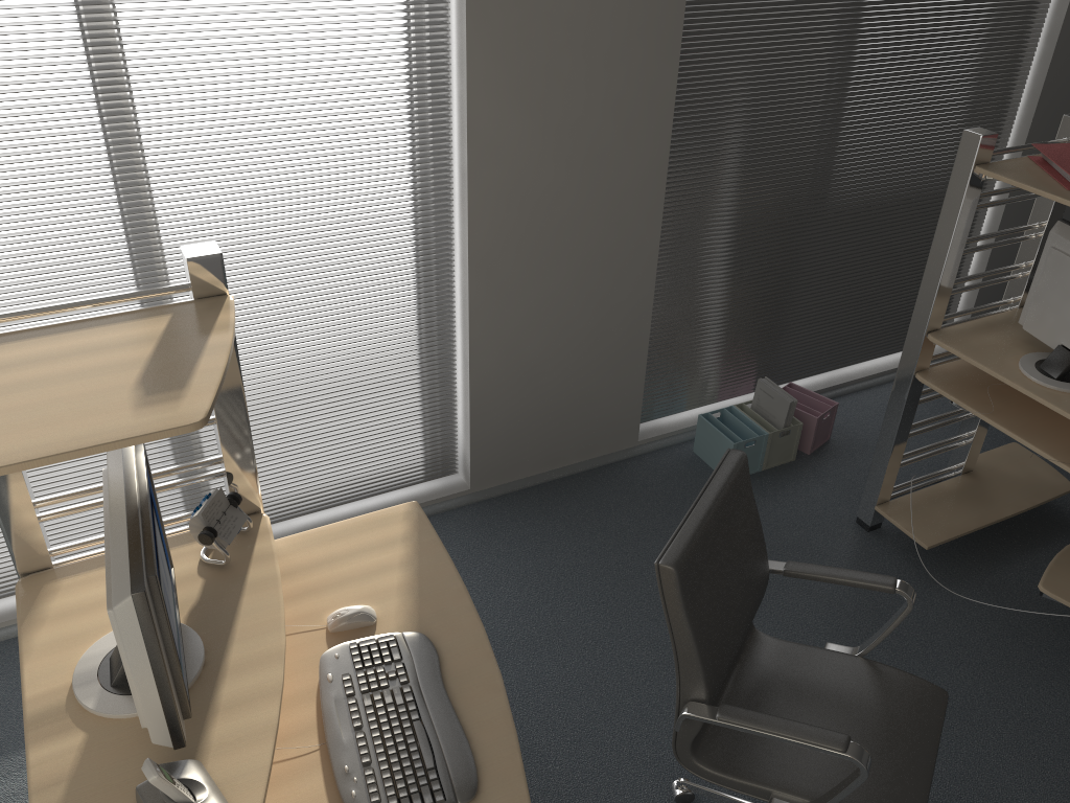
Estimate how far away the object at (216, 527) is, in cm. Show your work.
Endpoints: (237, 506), (201, 560)
Actual size ≈ 14.7 cm
Size in pixels = √((237 - 201)² + (560 - 506)²) = 65 px
Focal length ≈ 930 px
Distance from the camera = focal length × actual size / size in pixels = 930 × 14.7 / 65 = 210.3 cm
